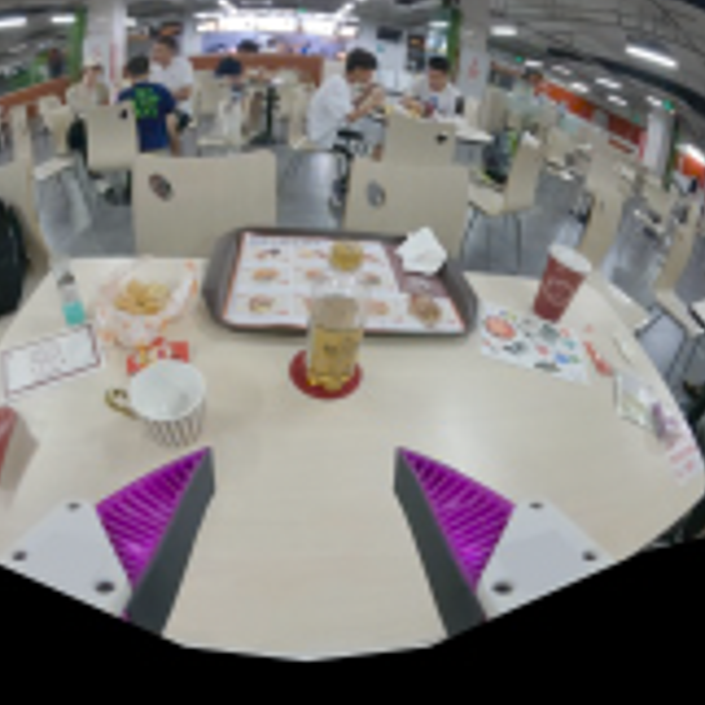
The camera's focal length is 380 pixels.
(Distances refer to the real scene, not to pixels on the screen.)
Q: distance between point <89, 212> and point <207, 623>? Roughly is fine.
approximately 301 cm
At which pixel can you see the white cup, and how far away, in cm? Answer unknown if you can't see it.
<159, 396>, 38 cm
I want to know how far point <339, 76> is from point <483, 256>. Roughly is fine.
approximately 155 cm
